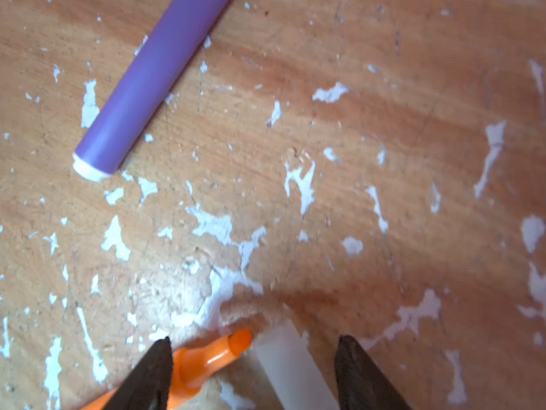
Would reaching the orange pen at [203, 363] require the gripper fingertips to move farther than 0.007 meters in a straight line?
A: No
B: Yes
B
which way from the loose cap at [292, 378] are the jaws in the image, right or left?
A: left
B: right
A
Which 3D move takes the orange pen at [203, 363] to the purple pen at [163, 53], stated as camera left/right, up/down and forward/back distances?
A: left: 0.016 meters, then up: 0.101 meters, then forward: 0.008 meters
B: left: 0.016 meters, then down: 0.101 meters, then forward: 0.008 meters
A
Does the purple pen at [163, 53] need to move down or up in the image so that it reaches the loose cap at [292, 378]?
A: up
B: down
B
